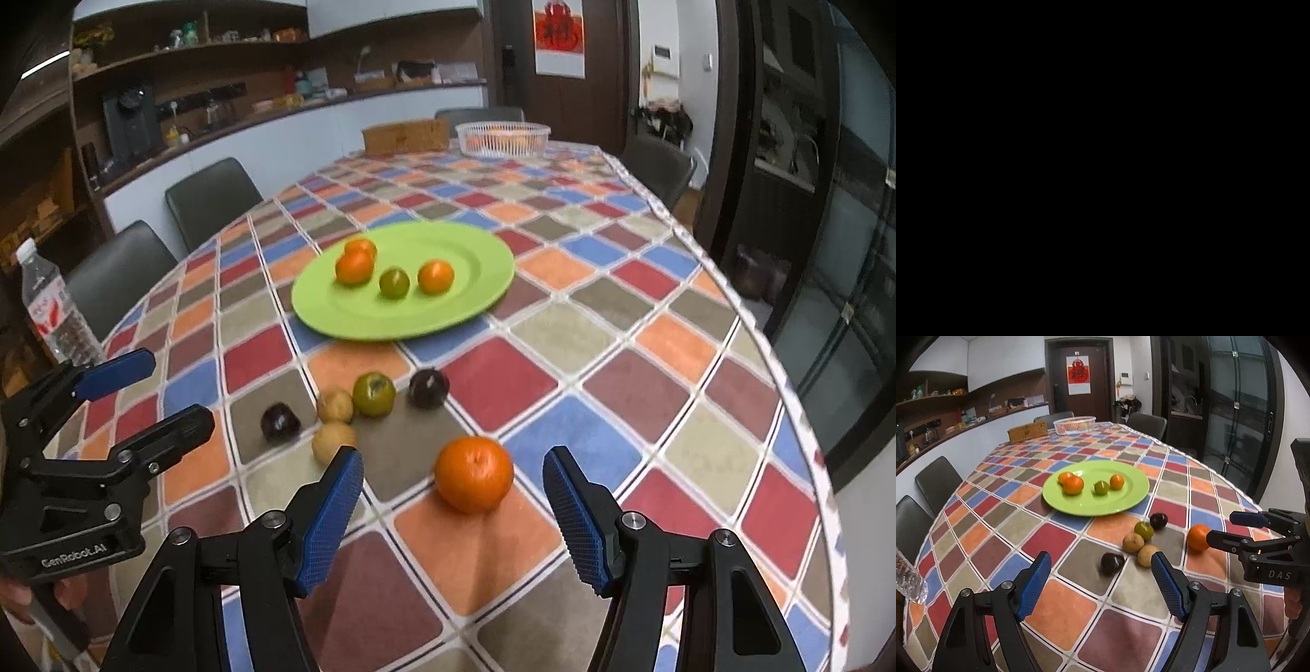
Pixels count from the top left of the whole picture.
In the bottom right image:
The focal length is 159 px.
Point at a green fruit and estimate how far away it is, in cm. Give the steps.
Pixel: (1143, 530)
Opposite edges: (1136, 523), (1152, 536)
Size in pixels = √((1152 − 1136)² + (536 − 523)²) = 21 px
Real size ≈ 2.8 cm
Depth = focal length × real size / size in pixels = 159 × 2.8 / 21 = 21.2 cm
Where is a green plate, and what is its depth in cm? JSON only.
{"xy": [1128, 501], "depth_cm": 26.8}
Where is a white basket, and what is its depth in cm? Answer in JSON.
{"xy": [1075, 425], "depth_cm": 79.7}
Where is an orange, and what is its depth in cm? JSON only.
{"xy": [1198, 536], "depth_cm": 18.4}
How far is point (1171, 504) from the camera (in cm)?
28.3
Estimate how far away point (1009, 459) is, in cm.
57.1
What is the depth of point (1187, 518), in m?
0.252
